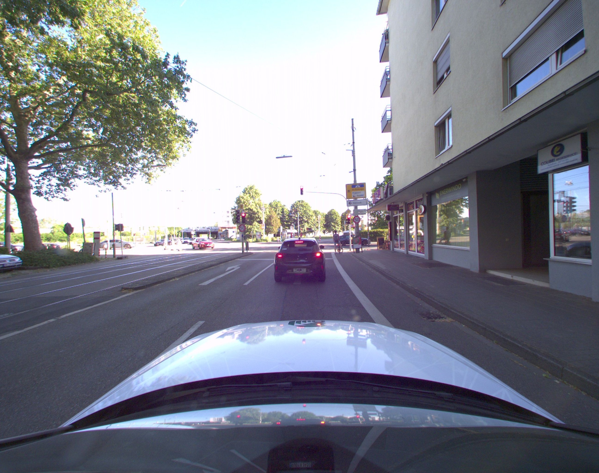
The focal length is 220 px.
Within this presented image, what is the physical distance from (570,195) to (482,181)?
2.66 metres

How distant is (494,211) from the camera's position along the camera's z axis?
7.00 meters

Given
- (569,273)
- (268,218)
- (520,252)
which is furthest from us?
(268,218)

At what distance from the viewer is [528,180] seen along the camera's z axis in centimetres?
707

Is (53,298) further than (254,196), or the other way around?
(254,196)

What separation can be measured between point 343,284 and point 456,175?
532 centimetres

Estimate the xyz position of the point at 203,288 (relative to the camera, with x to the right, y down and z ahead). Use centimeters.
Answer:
(-291, 154, 654)

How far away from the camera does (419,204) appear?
462 inches

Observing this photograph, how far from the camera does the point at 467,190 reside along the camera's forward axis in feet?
24.7

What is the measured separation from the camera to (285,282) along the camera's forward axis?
7.13 metres

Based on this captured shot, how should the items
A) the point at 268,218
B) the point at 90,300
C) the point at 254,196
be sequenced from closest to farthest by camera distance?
the point at 90,300 < the point at 254,196 < the point at 268,218

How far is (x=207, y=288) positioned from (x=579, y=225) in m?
8.66

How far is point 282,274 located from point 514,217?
742 centimetres

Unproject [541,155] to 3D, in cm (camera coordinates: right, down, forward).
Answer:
(519, -171, 489)

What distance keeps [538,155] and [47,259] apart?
2236 centimetres

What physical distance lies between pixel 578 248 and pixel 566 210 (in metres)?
0.77

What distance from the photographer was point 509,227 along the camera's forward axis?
695cm

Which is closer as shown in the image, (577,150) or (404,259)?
(577,150)

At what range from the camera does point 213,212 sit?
60193 mm

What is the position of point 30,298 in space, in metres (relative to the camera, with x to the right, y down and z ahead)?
(-7.05, 1.62, 5.78)

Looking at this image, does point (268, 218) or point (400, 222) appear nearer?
point (400, 222)

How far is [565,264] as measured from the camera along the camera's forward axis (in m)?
4.61

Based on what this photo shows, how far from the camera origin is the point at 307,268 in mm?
6982
